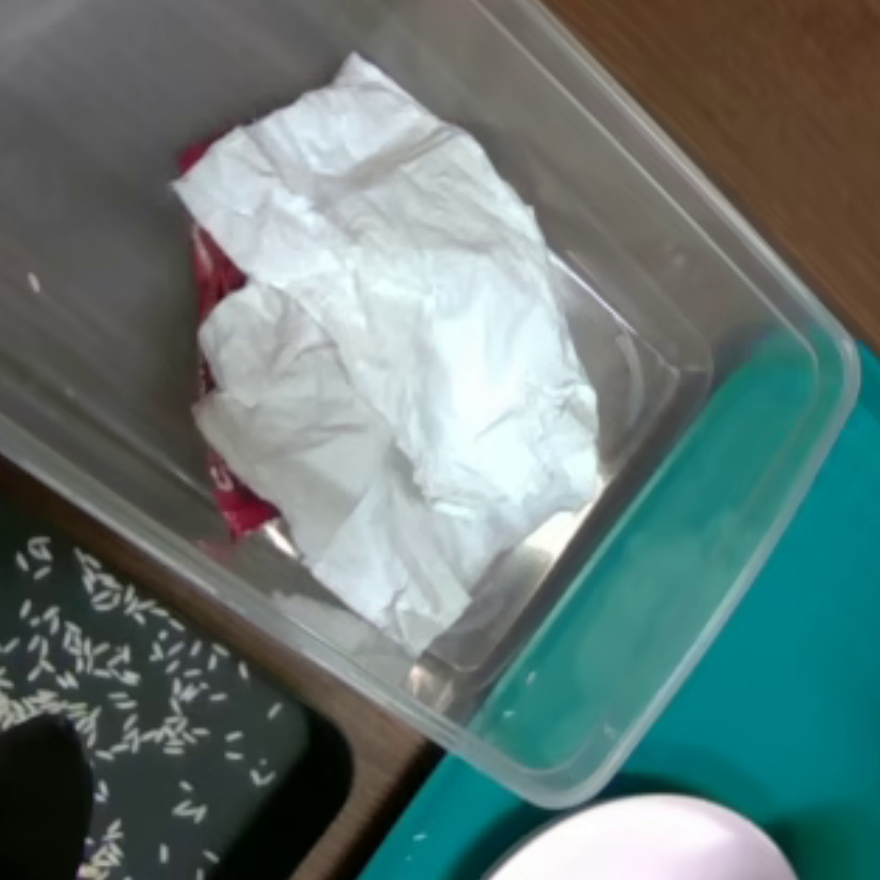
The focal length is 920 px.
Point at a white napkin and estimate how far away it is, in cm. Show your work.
Position in the image: (397, 414)
Endpoints: (222, 138), (531, 532)
Size in the image = sqrt((531 - 222)**2 + (532 - 138)**2) = 501 px
Real size ~ 17.8 cm
Depth = focal length * real size / size in the image = 920 * 17.8 / 501 = 32.7 cm
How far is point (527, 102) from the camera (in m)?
0.322
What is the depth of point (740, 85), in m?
0.409
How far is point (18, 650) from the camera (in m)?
0.313
